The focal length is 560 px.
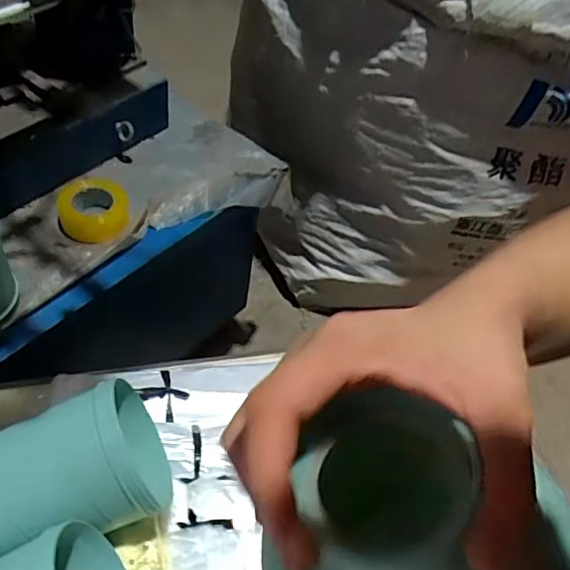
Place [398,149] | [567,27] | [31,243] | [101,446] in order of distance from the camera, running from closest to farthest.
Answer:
[101,446], [31,243], [567,27], [398,149]

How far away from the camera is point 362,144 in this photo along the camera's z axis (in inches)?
56.07

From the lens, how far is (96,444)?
567 mm

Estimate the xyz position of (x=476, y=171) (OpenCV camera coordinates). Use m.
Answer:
(0.437, -0.258, 1.393)

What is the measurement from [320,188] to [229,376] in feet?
2.77

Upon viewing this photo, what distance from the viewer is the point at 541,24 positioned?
1.16 metres

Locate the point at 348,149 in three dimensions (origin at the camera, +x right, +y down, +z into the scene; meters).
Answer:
(0.151, -0.331, 1.458)

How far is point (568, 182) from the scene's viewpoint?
1.42 meters

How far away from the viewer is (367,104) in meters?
1.33

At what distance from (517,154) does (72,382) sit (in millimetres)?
1103

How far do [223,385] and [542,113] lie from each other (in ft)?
3.08

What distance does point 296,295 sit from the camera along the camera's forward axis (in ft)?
5.88

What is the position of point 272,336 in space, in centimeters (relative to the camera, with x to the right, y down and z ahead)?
(-4.3, 16.3, 173.0)

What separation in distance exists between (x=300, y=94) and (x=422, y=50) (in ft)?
1.05

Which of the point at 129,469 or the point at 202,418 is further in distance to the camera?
the point at 202,418

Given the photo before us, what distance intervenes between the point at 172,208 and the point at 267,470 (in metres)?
0.98

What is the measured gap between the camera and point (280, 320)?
1.77m

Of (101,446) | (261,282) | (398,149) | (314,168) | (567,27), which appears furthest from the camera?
(261,282)

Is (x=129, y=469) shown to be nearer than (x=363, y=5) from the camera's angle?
Yes

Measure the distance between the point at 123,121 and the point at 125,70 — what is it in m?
0.14

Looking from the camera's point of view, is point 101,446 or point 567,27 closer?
point 101,446

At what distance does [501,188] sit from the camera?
1.42 meters

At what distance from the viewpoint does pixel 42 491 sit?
1.787ft
